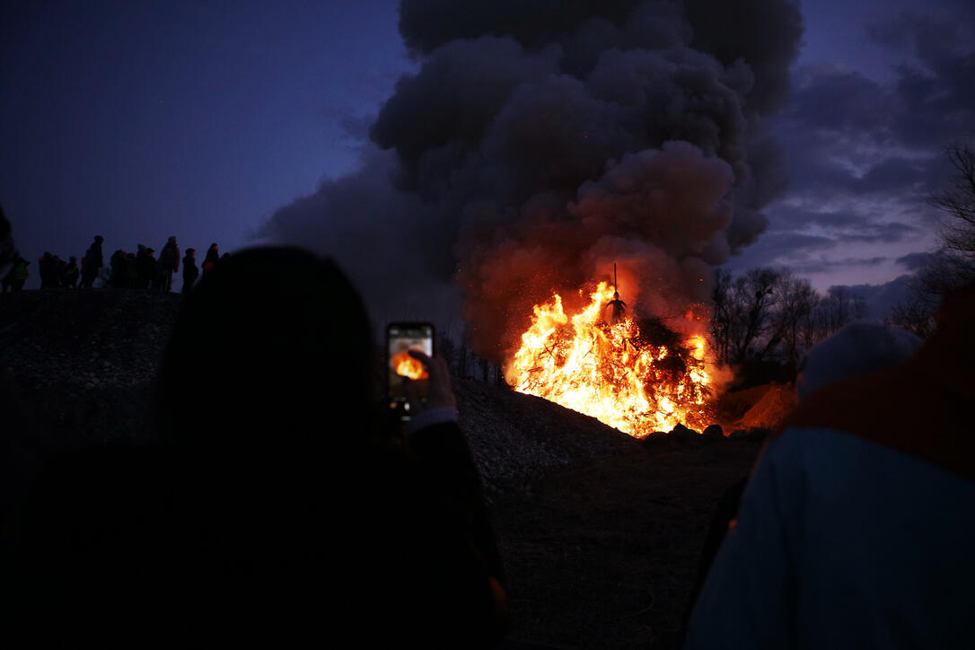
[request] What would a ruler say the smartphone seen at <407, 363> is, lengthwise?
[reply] Approximately 14.7 centimetres.
